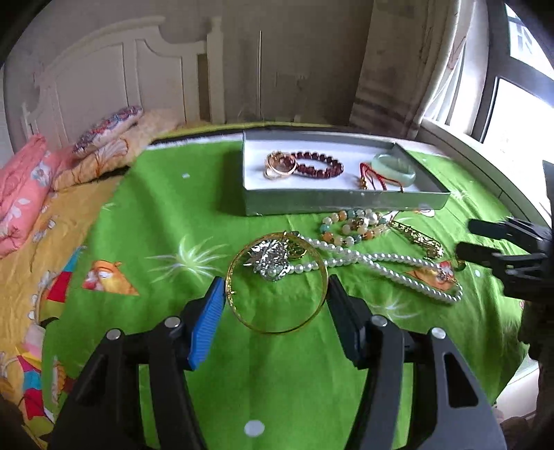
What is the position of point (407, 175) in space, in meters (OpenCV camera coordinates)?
(0.200, -0.080, 0.274)

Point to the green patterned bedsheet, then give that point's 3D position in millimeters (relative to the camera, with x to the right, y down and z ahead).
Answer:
(173, 215), at (-111, -14, 212)

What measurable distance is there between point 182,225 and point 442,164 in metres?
0.572

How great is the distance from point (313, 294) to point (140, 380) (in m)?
0.148

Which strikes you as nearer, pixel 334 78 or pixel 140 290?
pixel 140 290

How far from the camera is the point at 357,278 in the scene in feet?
0.554

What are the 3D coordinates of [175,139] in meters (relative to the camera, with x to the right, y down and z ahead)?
(-0.209, -0.183, 0.382)

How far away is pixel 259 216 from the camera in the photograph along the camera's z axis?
0.720 feet

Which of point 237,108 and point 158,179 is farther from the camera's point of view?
point 237,108

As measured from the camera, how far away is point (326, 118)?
1.058 meters

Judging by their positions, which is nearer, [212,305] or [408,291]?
[212,305]

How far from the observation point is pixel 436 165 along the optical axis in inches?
15.12

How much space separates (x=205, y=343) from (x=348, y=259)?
0.140 metres

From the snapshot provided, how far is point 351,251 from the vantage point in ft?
0.580

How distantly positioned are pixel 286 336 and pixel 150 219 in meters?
0.181

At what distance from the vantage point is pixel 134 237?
0.613 feet

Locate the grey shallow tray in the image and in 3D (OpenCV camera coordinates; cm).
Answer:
[346, 203], at (7.6, -2.7, 22.1)

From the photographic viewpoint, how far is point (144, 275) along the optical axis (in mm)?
158

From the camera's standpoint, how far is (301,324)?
14.0cm
